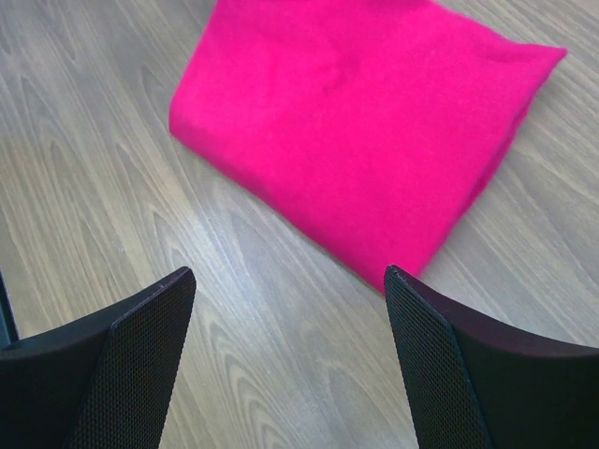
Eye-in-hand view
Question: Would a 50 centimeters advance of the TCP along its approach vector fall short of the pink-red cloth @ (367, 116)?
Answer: no

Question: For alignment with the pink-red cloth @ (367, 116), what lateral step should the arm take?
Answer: 6.4 centimeters to the right

